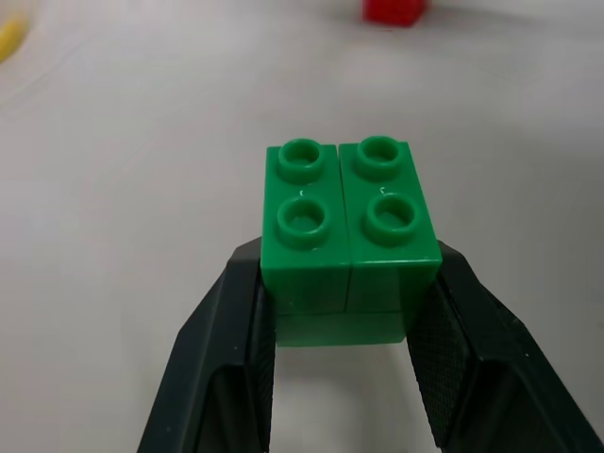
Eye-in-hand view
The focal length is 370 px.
the camera and the point at (x=448, y=331) less than 4 centimeters apart? -> No.
From where this photo was taken, how far away is the point at (x=342, y=176)? -> 8.1 centimeters.
I'd like the distance from the camera to the point at (x=406, y=267). -> 6.8 centimeters.
How far off is the point at (x=454, y=340) from whoever took this picture? -> 6.2 centimeters.
how far is the point at (x=448, y=331) from the point at (x=342, y=176) in real life -> 3.8 centimeters.
